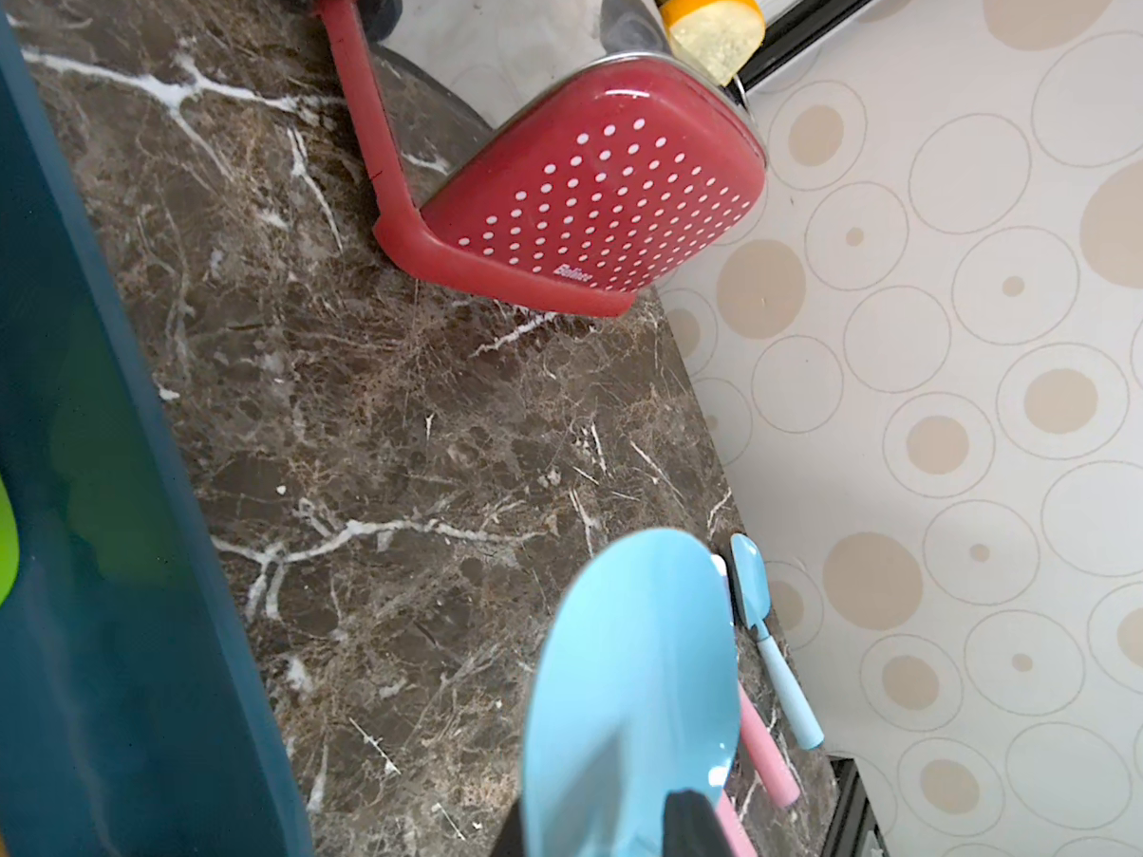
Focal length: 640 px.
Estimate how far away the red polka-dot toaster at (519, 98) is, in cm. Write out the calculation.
Physical span ≈ 18.0 cm
Edge pixels: (375, 189), (657, 12)
Span in pixels = √((657 - 375)² + (189 - 12)²) = 333 px
Depth = focal length × physical span / span in pixels = 640 × 18.0 / 333 = 34.6 cm
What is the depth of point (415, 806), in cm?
29.3
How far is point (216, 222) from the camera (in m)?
0.31
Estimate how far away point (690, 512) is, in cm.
62.0
